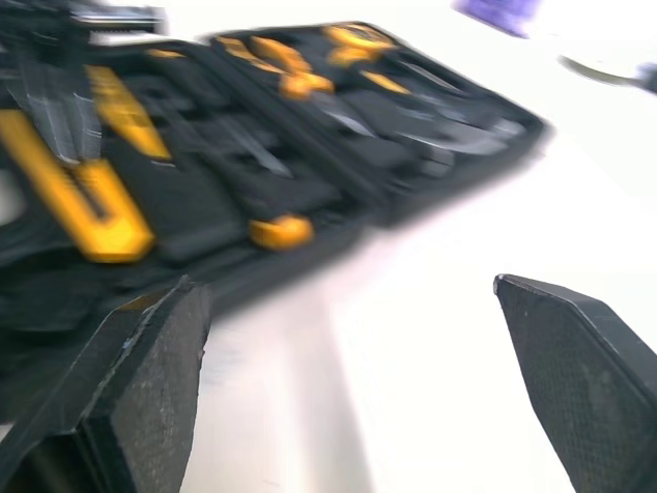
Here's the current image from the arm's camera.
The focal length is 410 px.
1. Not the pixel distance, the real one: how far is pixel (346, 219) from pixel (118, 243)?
About 10.9cm
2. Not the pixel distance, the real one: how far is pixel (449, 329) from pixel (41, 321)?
About 16.5cm
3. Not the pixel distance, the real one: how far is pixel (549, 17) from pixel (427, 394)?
About 64.7cm
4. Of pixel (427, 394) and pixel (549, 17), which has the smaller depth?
Pixel (427, 394)
